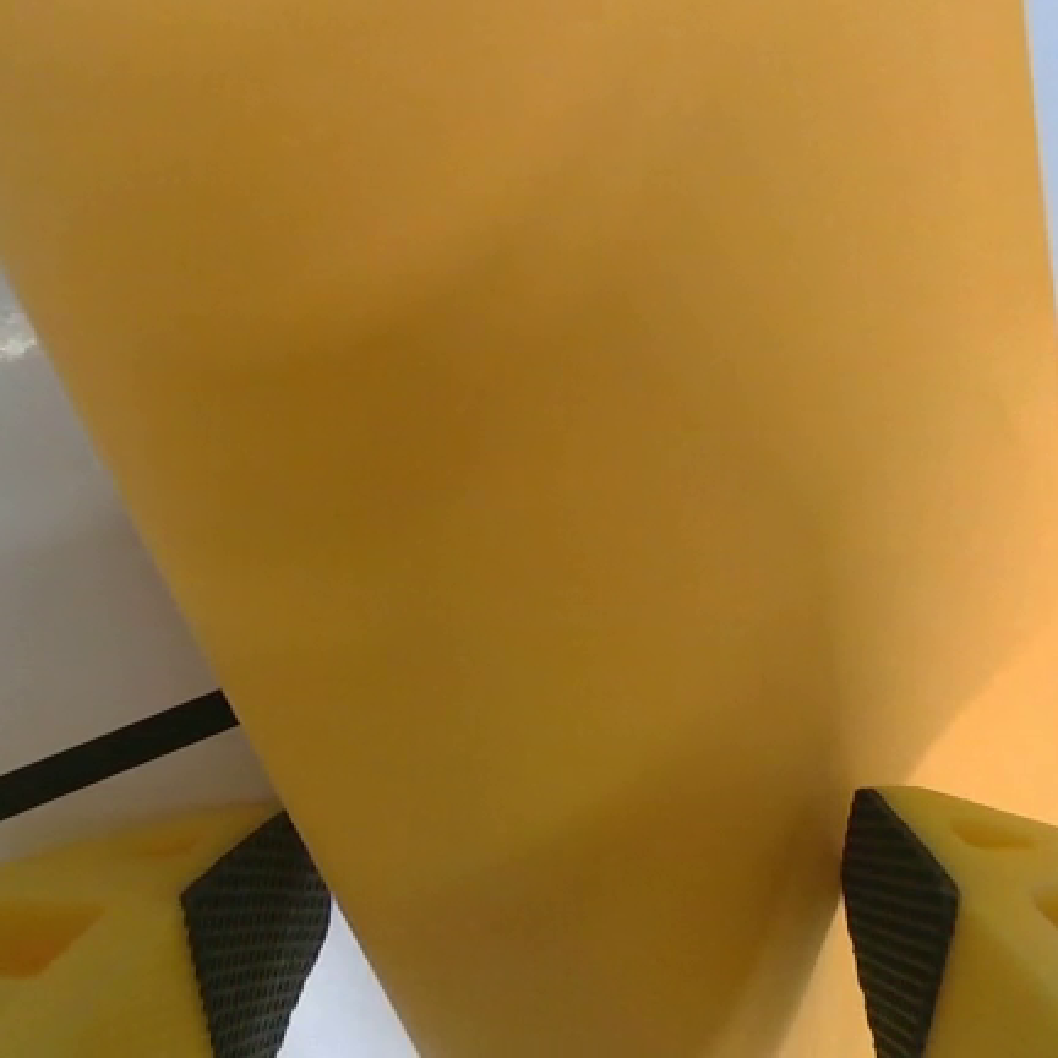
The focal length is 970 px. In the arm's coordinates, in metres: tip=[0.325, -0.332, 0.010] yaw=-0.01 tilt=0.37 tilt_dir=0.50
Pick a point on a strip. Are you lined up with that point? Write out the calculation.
Strip: pixel (20, 789)
Where the gripper would land: (573, 828)
Error right in the picture: about -0.048 m
Error up in the picture: about 0.012 m
Picture right, in the arm's axes = (cos(yaw), sin(yaw)) = (cos(-0.01), sin(-0.01)) = (1.000, -0.010)
Picture up, in the arm's axes = (-sin(yaw), cos(yaw)) = (0.010, 1.000)
Move = error right * picture right + error up * picture up = -0.048 * (1.000, -0.010) + 0.012 * (0.010, 1.000) = (-0.048, 0.012) m
New position = tip + move = (0.325, -0.332) + (-0.048, 0.012) = (0.277, -0.320) m
Distance to move = sqrt((-0.048)^2 + 0.012^2) = 0.049 m
Lined up (within 0.02 m)? 0.049 >= 0.02, so no
